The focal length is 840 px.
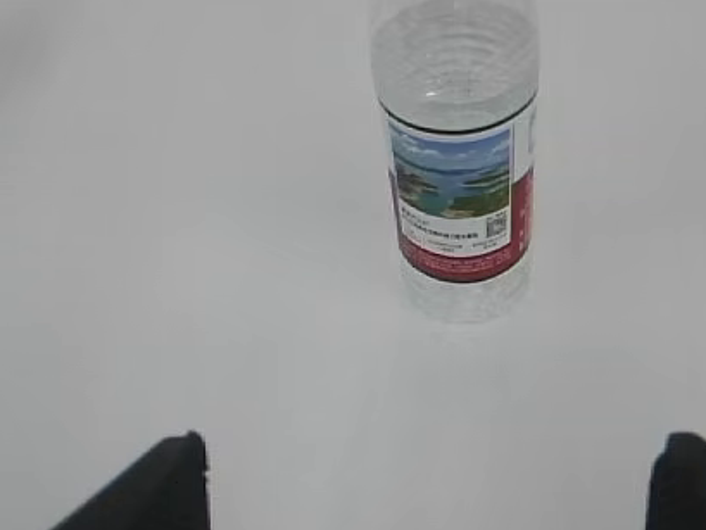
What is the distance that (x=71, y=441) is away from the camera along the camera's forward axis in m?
0.390

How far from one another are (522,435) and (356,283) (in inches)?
4.59

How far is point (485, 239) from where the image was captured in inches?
14.03

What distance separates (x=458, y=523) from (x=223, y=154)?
10.16 inches

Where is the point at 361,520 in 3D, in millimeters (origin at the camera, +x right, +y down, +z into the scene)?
(4, 105, 347)

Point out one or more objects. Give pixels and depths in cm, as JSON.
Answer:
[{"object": "bottle", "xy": [460, 137], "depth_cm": 31.1}]

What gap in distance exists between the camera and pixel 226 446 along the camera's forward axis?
14.87 inches

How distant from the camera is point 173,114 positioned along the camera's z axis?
1.720 feet

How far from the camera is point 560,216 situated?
438 millimetres

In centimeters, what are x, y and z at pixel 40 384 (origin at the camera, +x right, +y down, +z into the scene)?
(-14.5, 5.6, 41.2)

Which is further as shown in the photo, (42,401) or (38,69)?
(38,69)

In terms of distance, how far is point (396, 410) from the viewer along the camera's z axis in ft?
1.239

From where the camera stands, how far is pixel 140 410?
1.298 feet

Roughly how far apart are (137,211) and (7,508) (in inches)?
6.70

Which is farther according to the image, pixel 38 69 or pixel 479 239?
pixel 38 69

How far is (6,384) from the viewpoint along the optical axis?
16.31 inches

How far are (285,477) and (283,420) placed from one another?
0.028 metres
